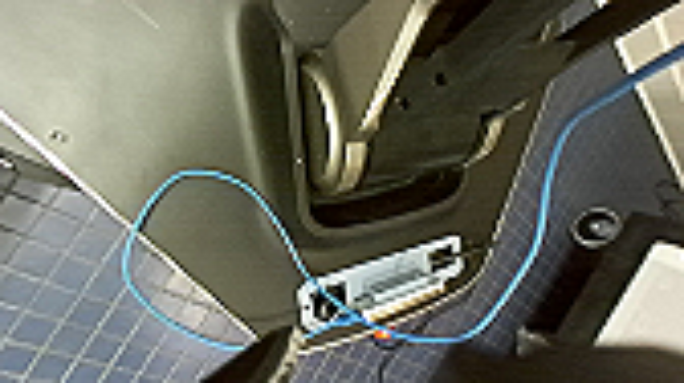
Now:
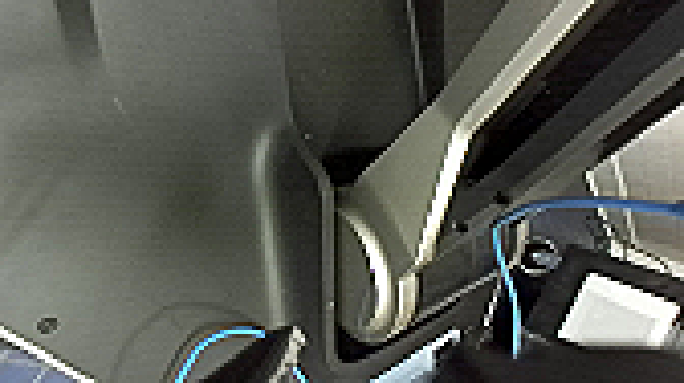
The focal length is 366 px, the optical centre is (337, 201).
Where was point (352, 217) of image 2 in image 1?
[309, 67]
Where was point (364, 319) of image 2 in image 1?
[323, 163]
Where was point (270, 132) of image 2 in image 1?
[244, 3]
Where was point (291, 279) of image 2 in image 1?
[265, 138]
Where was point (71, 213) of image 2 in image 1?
[75, 49]
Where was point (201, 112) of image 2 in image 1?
out of view
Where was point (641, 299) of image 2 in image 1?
out of view
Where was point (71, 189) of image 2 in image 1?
[75, 29]
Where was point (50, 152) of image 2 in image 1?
out of view
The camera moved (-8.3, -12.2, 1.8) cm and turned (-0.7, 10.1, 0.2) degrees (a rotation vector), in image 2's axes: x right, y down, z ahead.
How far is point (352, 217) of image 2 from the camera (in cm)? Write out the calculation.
Same point in image 1: (309, 67)
Lens distortion: small
Without the rotation = (309, 67) rotated by (0.7, -10.1, -0.2) degrees = (242, 58)
Disparity in y = 58 − 217 = -159 px
Pixels from centre = 58 − 201 = -143 px
Depth = (focal length × move down − pixels from centre × move ahead) / disparity = (366 × (-12.2) − (-143) × 1.8) / (-159) = (-4465.2 − (-257.4)) / (-159) = -4207.8 / (-159) = 26.5 cm
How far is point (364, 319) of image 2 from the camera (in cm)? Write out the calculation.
Same point in image 1: (323, 163)
Lens distortion: small
Without the rotation = (323, 163) rotated by (0.7, -10.1, -0.2) degrees = (257, 158)
Disparity in y = 158 − 319 = -161 px
Pixels from centre = 158 − 201 = -43 px
Depth = (focal length × move down − pixels from centre × move ahead) / disparity = (366 × (-12.2) − (-43) × 1.8) / (-161) = (-4465.2 − (-77.4)) / (-161) = -4387.8 / (-161) = 27.3 cm
